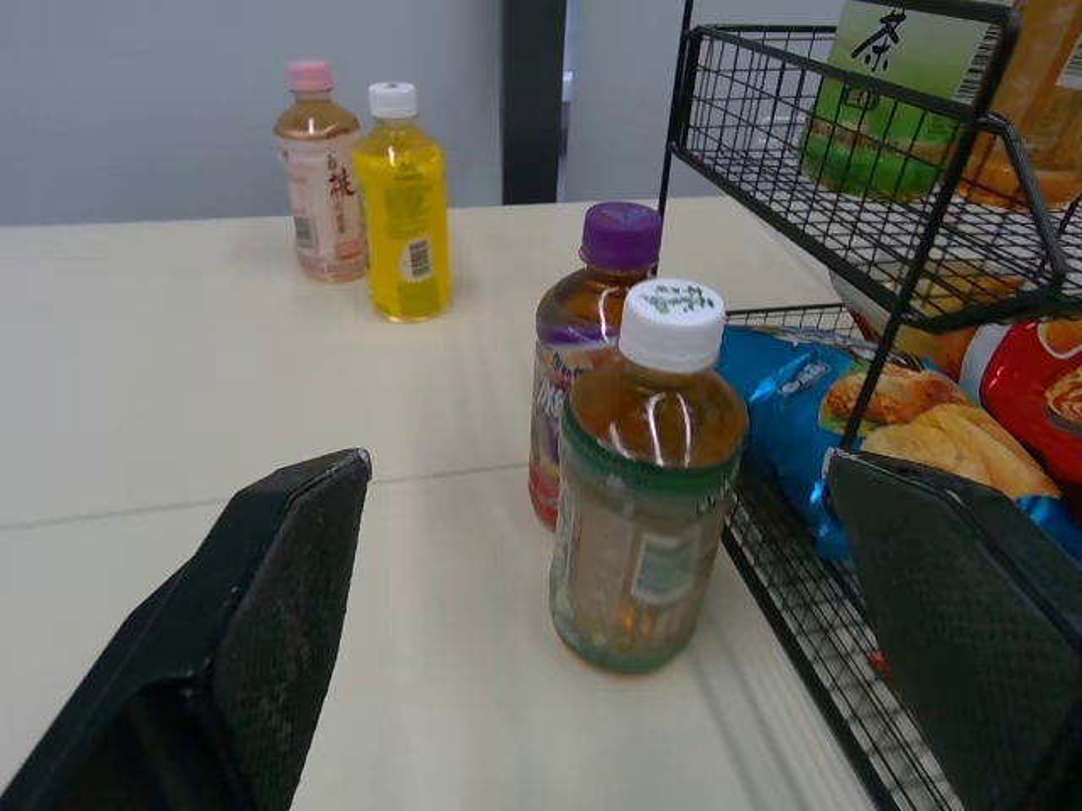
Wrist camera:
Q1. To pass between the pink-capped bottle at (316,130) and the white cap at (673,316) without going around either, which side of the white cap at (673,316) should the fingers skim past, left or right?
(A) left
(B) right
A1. (A) left

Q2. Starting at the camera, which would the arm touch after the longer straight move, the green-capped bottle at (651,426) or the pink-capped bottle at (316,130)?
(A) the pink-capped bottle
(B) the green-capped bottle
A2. (A) the pink-capped bottle

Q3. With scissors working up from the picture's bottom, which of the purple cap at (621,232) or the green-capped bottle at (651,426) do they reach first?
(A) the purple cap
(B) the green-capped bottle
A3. (B) the green-capped bottle

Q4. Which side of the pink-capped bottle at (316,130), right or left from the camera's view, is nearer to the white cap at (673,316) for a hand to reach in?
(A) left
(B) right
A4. (B) right

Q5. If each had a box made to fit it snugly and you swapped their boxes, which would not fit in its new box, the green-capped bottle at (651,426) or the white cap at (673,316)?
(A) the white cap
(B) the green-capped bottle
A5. (B) the green-capped bottle

